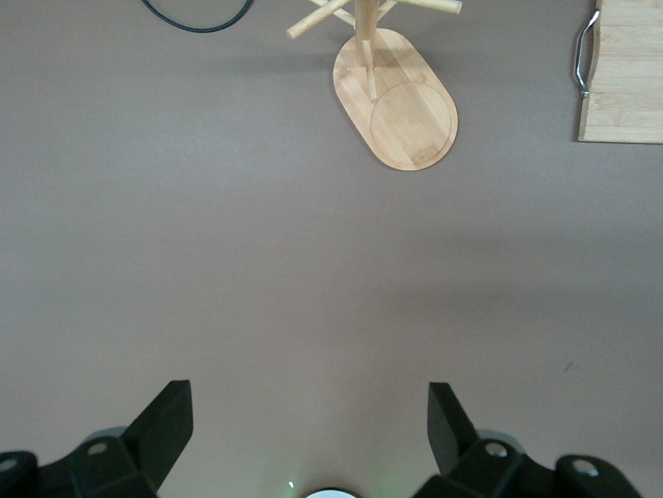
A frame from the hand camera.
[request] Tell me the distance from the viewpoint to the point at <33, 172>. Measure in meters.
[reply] about 0.648 m
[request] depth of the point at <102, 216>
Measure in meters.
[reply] about 0.654 m
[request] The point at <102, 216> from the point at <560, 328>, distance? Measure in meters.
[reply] about 0.770 m
